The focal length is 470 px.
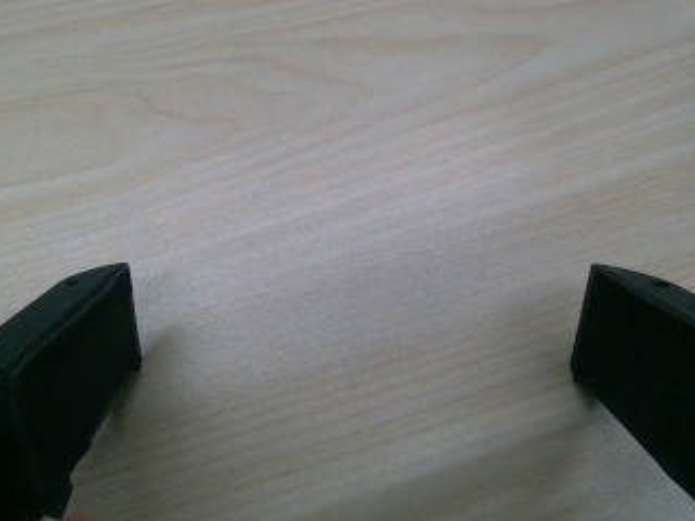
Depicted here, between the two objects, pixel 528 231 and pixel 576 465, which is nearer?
pixel 576 465

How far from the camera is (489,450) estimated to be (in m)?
0.097

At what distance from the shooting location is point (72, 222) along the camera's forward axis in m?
0.114

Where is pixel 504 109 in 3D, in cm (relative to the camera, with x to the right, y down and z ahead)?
(4.4, -4.3, 13.6)

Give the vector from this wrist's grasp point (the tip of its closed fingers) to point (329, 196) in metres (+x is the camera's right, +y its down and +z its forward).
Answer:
(-0.006, -0.024, 0.007)

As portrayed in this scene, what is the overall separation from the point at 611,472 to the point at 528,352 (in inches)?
1.04

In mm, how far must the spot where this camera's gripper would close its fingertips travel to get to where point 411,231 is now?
21

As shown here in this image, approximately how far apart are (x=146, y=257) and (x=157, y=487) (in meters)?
0.052

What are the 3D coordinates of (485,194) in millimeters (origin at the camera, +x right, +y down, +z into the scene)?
(35, -17, 123)

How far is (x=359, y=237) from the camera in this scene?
11.6cm

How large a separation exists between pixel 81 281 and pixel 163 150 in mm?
57

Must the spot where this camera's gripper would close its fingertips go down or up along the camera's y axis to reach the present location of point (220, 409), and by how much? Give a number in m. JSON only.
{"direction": "down", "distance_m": 0.024}

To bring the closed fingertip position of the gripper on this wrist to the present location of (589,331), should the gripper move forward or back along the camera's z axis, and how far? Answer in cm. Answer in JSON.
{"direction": "back", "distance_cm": 2.7}

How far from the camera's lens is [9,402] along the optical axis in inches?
2.21

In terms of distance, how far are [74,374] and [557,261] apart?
0.341 ft

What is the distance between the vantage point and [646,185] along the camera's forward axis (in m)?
0.127

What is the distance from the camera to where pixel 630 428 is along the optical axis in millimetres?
80

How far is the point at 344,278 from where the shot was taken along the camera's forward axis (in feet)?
0.365

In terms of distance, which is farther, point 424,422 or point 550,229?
point 550,229

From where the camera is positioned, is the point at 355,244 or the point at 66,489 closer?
the point at 66,489

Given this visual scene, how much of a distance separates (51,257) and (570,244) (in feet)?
0.415

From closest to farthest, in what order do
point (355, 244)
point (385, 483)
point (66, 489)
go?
1. point (66, 489)
2. point (385, 483)
3. point (355, 244)

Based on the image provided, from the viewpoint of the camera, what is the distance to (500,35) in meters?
0.149

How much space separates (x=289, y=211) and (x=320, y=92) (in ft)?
0.134

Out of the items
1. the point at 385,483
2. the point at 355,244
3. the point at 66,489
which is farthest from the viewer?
the point at 355,244

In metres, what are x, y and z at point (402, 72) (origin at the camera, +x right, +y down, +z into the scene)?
(0.016, -0.055, 0.140)

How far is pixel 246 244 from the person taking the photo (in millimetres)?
114
